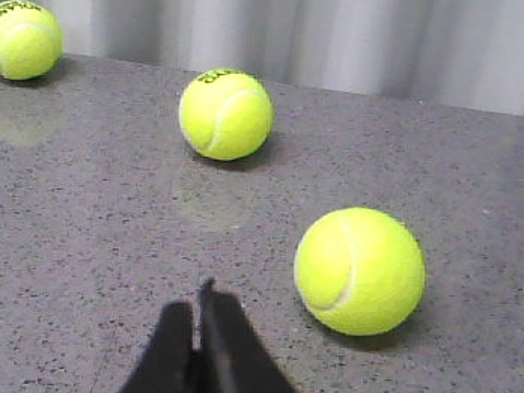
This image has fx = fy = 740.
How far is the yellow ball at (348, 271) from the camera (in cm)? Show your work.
Physical size ≈ 6.6 cm
Opposite edges: (294, 271), (423, 271)
Apparent size = 423 - 294 = 129 px
Distance from the camera = focal length × physical size / apparent size = 740 × 6.6 / 129 = 37.9 cm
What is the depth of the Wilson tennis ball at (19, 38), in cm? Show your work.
Physical size ≈ 6.4 cm
Opposite edges: (19, 0), (19, 79)
Apparent size = 79 - 0 = 79 px
Distance from the camera = focal length × physical size / apparent size = 740 × 6.4 / 79 = 59.9 cm
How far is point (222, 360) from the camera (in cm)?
9.1
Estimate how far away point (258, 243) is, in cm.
46.5
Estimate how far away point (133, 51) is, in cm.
71.4
